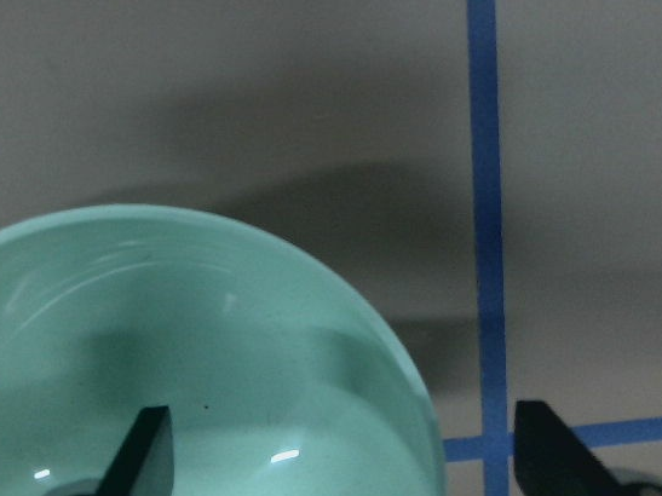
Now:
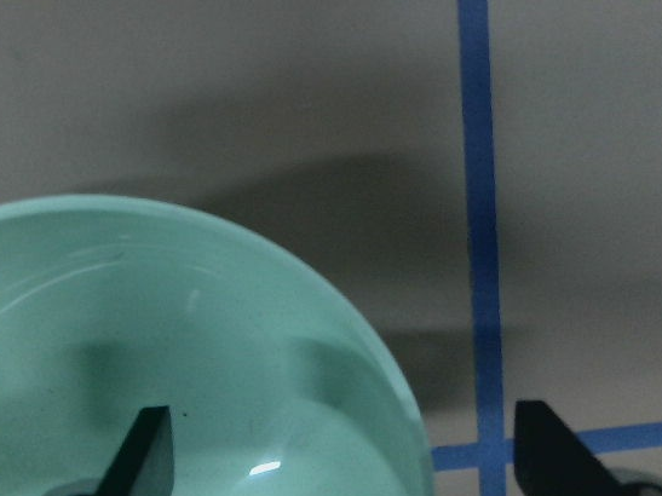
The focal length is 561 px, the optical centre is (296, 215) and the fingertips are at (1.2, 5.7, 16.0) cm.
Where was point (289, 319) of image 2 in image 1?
[304, 315]
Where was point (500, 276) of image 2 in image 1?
[504, 271]
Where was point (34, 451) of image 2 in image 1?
[61, 441]
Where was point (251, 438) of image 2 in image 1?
[269, 429]
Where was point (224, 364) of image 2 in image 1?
[241, 358]
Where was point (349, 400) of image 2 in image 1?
[365, 390]
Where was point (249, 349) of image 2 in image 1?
[265, 343]
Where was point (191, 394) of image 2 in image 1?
[212, 387]
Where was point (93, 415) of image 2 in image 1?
[120, 406]
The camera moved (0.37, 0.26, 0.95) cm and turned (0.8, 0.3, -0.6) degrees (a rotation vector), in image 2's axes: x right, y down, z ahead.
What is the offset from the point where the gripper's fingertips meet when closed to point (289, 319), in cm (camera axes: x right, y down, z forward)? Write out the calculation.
In image 1: (304, 315)
Lens distortion: small
Corrected for the turn = (304, 315) rotated by (-0.8, -0.3, 0.6) degrees = (300, 323)
Disparity in x = 300 - 289 = 11 px
Pixels from centre = 300 - 296 = 4 px
Depth = (focal length * move right - pixels from centre * move ahead) / disparity = (561 * 0.37 - 4 * 0.95) / 11 = (207.57 - 3.8) / 11 = 203.77 / 11 = 18.5 cm
Right of the camera = (x - centre x) * depth / focal length = (289 - 296) * 18.5 / 561 = -0.2 cm
Down from the camera = (y - centre y) * depth / focal length = (319 - 215) * 18.5 / 561 = 3.4 cm
Offset = (right, down, depth) - fingertips = (-0.2, 3.4, 18.5) - (1.2, 5.7, 16.0) = (-1.4, -2.3, 2.5) cm
Would closing now pinch that exact spot? no
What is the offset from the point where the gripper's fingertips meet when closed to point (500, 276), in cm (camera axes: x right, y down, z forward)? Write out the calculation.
In image 1: (504, 271)
Lens distortion: small
Corrected for the turn = (504, 271) rotated by (-0.8, -0.3, 0.6) degrees = (500, 281)
Disparity in y = 281 - 276 = 5 px, too small to triangulate
Depth ~ 19.2 cm
Right of the camera = (x - centre x) * depth / focal length = (500 - 296) * 19.2 / 561 = 7.0 cm
Down from the camera = (y - centre y) * depth / focal length = (276 - 215) * 19.2 / 561 = 2.1 cm
Offset = (right, down, depth) - fingertips = (7.0, 2.1, 19.2) - (1.2, 5.7, 16.0) = (5.8, -3.6, 3.2) cm
Would closing now pinch that exact spot? no
